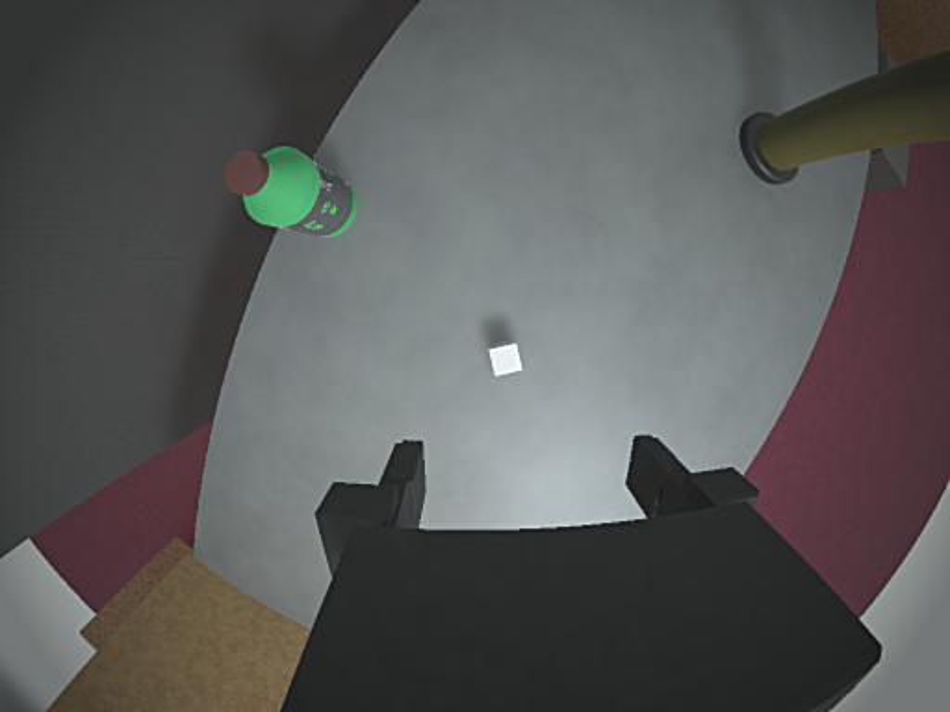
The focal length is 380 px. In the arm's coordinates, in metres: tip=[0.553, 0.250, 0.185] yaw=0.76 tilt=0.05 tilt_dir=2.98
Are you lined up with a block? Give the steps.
Block: pixel (505, 356)
Going straight down, the gripper lands at: (503, 355)
Gap right in the image ~ 0.001 m
Gap up in the image ~ -0.001 m
Image right, in the arm's axes = (cos(yaw), sin(yaw)) = (cos(0.76), sin(0.76)) = (0.725, 0.689)
Image up, in the arm's axes = (-sin(yaw), cos(yaw)) = (-0.689, 0.725)
Move = gap right * image right + gap up * image up = 0.001 * (0.725, 0.689) + (-0.001) * (-0.689, 0.725) = (0.001, 0.000) m
Target = tip + move = (0.553, 0.250) + (0.001, 0.000) = (0.554, 0.250) m
Length of the move = sqrt(0.001**2 + 0.000**2) = 0.001 m
Lined up (within 0.02 m)? 0.001 < 0.02, so yes
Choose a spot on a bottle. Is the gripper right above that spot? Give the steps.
Bottle: pixel (292, 191)
Going straight down, the gripper lands at: (503, 355)
Gap right in the image ~ -0.154 m
Gap up in the image ~ 0.137 m
Image right, in the arm's axes = (cos(yaw), sin(yaw)) = (cos(0.76), sin(0.76)) = (0.725, 0.689)
Image up, in the arm's axes = (-sin(yaw), cos(yaw)) = (-0.689, 0.725)
Move = gap right * image right + gap up * image up = -0.154 * (0.725, 0.689) + 0.137 * (-0.689, 0.725) = (-0.206, -0.007) m
Target = tip + move = (0.553, 0.250) + (-0.206, -0.007) = (0.347, 0.243) m
Length of the move = sqrt((-0.206)**2 + (-0.007)**2) = 0.206 m
Lined up (within 0.02 m)? 0.206 >= 0.02, so no
